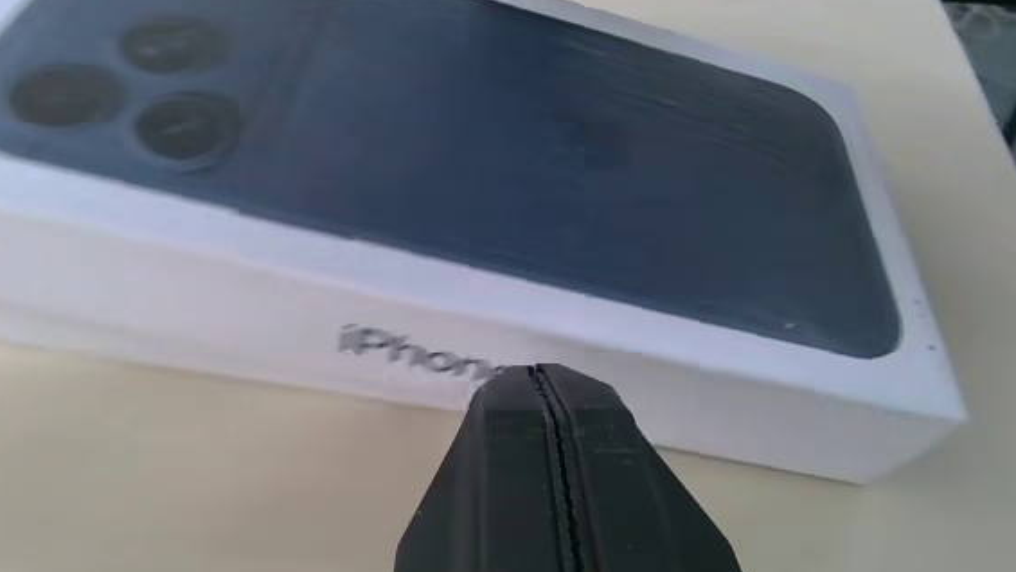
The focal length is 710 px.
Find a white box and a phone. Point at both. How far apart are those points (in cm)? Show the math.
White box: at (240, 297), depth: about 10.9 cm
Phone: at (211, 62), depth: about 12.4 cm
Gap in the image plane: about 4.4 cm
Depth gap = 12.4 - 10.9 = 1.5 cm
Straight-line distance = sqrt(gap in the image plane^2 + depth gap^2) = sqrt(4.4^2 + 1.5^2) = 4.6 cm
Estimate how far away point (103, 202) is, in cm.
10.4
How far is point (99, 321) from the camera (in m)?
0.122
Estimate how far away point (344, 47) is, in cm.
13.4
